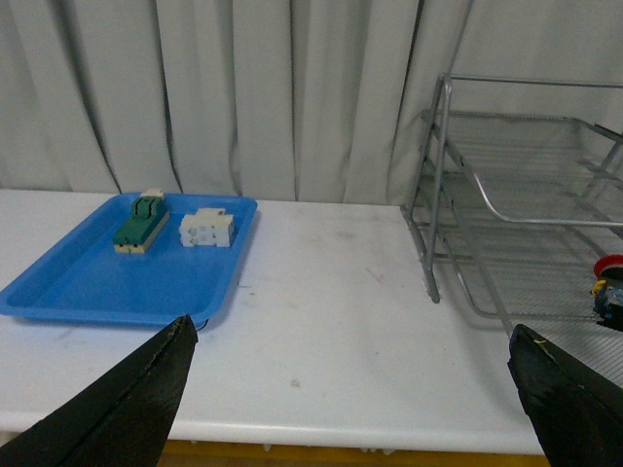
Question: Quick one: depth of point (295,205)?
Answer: About 29.1 inches.

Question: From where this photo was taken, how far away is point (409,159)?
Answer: About 26.9 inches.

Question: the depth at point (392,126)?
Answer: About 25.4 inches.

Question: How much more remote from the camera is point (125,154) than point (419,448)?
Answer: About 13.4 inches.

